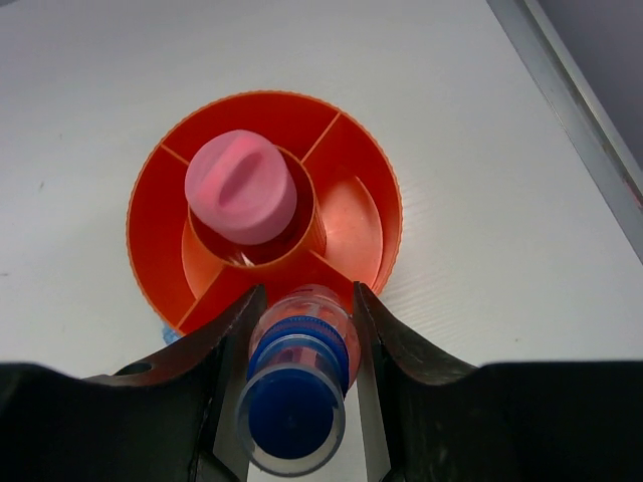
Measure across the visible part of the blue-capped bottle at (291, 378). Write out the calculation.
Physical size ≈ 2.5 cm
Opposite edges: (247, 370), (348, 389)
Size in the image = √((348 - 247)² + (389 - 370)²) = 103 px
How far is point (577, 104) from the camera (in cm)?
32.6
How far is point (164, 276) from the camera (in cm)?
22.8
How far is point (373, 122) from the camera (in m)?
0.319
